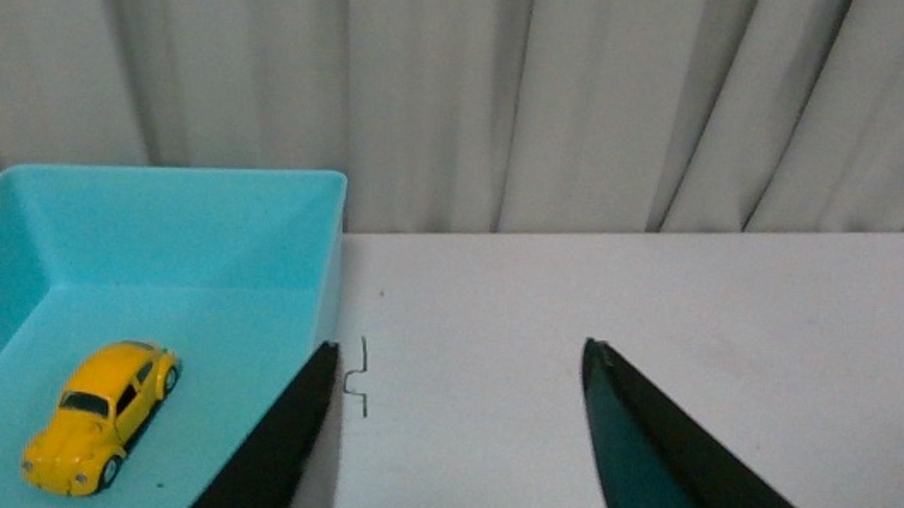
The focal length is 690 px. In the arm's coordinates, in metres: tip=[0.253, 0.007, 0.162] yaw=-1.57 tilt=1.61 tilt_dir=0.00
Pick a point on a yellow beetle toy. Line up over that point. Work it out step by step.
Yellow beetle toy: at (100, 416)
Going straight down, the gripper lands: below the picture
Error right in the picture ≈ -0.163 m
Error up in the picture ≈ 0.198 m
Picture right, in the arm's axes = (cos(yaw), sin(yaw)) = (cos(-1.57), sin(-1.57)) = (0.001, -1.000)
Picture up, in the arm's axes = (-sin(yaw), cos(yaw)) = (1.000, 0.001)
Move = error right · picture right + error up · picture up = -0.163 · (0.001, -1.000) + 0.198 · (1.000, 0.001) = (0.198, 0.163) m
Target = tip + move = (0.253, 0.007) + (0.198, 0.163) = (0.451, 0.170) m
Length of the move = √(0.198² + 0.163²) = 0.256 m
Lined up to begin with (within 0.02 m)? 0.256 ≥ 0.02, so no
